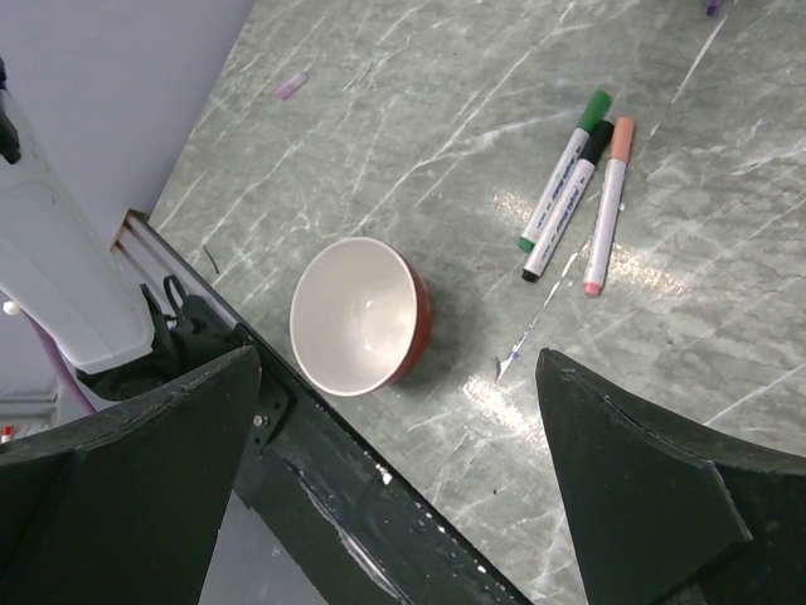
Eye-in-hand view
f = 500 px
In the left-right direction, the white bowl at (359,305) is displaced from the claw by 4.0 centimeters to the left.
